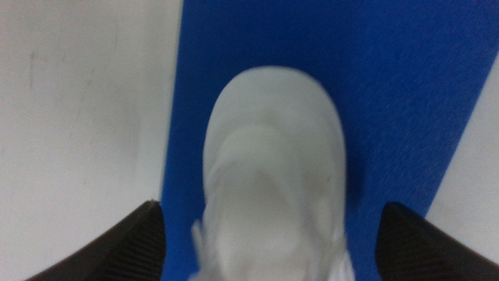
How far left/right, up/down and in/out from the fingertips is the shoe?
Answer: Right: 0.2 centimeters, up: 2.6 centimeters, forward: 0.8 centimeters.
